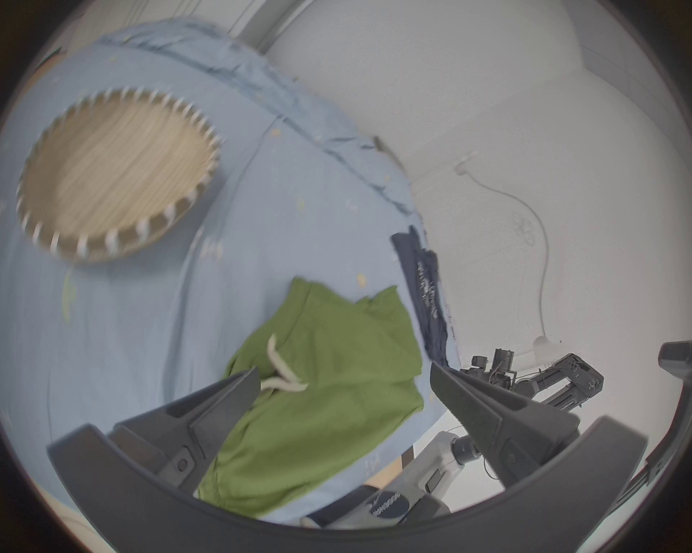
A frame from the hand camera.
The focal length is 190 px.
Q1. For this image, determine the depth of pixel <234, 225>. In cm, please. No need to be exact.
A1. Around 25cm.

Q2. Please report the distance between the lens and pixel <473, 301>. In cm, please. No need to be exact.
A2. Around 87cm.

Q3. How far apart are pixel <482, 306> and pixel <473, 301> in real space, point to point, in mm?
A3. Around 53mm.

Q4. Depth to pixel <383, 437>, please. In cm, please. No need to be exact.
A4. Around 29cm.

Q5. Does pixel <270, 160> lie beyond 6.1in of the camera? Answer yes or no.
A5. Yes.

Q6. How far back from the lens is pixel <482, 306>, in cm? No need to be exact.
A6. Around 83cm.

